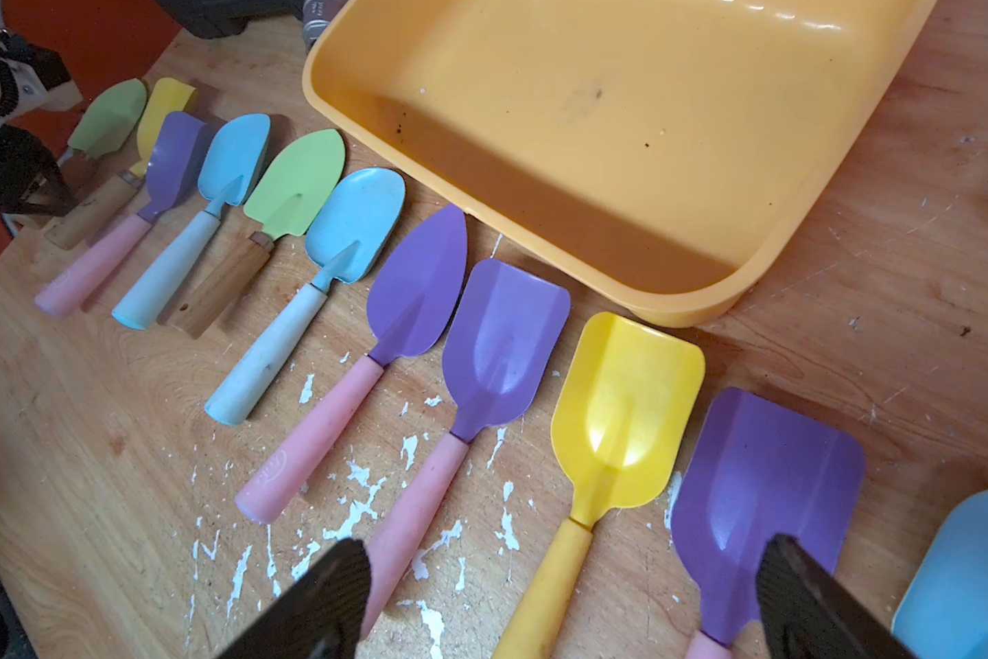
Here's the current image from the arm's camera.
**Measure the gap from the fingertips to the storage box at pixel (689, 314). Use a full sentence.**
The gap from the gripper tips to the storage box at pixel (689, 314) is around 127 mm.

